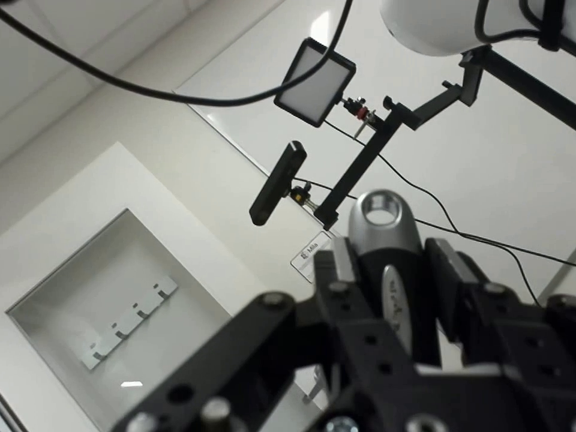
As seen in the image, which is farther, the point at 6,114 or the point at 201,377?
the point at 6,114

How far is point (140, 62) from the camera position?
2212 millimetres

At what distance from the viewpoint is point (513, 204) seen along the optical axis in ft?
5.638

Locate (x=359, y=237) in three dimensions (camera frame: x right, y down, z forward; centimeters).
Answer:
(2.6, 0.8, 16.1)

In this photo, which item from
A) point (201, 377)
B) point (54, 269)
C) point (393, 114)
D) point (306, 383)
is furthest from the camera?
point (54, 269)

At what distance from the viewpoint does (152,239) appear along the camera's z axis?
5.835 ft

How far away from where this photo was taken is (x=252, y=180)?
1838 millimetres

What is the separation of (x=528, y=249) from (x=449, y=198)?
35.1cm

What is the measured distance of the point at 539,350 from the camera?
93 mm

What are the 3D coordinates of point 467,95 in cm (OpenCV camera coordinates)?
(34.8, -23.4, 84.2)

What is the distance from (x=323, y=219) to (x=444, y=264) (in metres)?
0.629

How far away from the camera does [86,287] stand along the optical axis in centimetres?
176.1

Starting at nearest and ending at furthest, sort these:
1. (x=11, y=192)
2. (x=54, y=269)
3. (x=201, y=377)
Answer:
1. (x=201, y=377)
2. (x=54, y=269)
3. (x=11, y=192)

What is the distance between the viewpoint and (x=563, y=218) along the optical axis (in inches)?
66.58

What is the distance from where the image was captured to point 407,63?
6.561ft

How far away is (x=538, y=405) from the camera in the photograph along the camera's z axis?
7.7 cm

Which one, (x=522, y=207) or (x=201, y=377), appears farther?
(x=522, y=207)

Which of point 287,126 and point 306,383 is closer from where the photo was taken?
point 306,383

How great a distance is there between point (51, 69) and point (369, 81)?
1.406 m

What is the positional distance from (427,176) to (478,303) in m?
1.762

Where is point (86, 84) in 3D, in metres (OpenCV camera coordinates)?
(-0.961, -0.626, 2.146)

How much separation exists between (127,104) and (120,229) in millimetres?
611

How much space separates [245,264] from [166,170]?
1.984 feet
